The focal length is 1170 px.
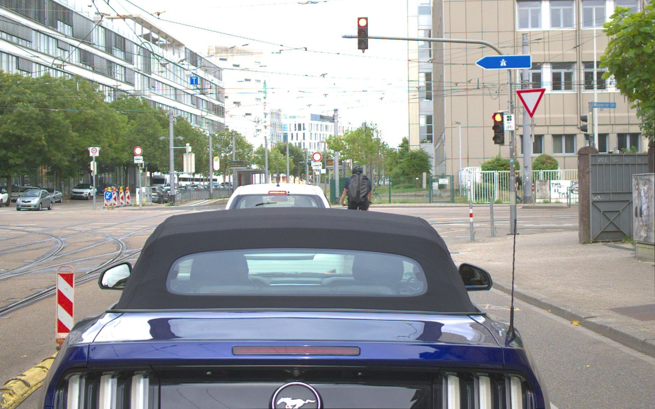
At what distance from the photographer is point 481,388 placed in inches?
144

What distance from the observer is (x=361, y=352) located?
3.76 m

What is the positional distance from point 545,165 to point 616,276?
190 ft

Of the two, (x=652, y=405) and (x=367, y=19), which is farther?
(x=367, y=19)

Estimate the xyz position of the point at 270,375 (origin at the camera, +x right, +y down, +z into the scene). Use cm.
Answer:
(-17, 53, 356)

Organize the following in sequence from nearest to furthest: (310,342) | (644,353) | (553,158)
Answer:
(310,342) → (644,353) → (553,158)

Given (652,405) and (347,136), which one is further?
(347,136)

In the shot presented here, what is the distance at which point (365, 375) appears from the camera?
3.57 m

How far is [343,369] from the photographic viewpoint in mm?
3609

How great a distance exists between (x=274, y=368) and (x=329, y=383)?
0.29 metres

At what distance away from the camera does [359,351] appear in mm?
3721

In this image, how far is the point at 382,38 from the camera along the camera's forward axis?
29.6m

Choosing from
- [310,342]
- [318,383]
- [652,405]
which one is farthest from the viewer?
[652,405]

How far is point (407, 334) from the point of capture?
4096 mm

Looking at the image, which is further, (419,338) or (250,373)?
(419,338)

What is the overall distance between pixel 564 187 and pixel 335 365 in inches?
2626

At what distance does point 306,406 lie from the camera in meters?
3.55

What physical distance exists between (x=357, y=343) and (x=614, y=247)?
764 inches

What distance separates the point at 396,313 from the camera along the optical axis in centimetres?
434

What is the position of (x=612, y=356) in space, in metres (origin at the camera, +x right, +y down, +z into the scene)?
(2.57, 1.39, 10.47)

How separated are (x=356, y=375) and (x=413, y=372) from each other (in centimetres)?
18

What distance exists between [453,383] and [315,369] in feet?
1.48

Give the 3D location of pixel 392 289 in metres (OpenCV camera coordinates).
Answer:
(0.30, 0.39, 5.20)
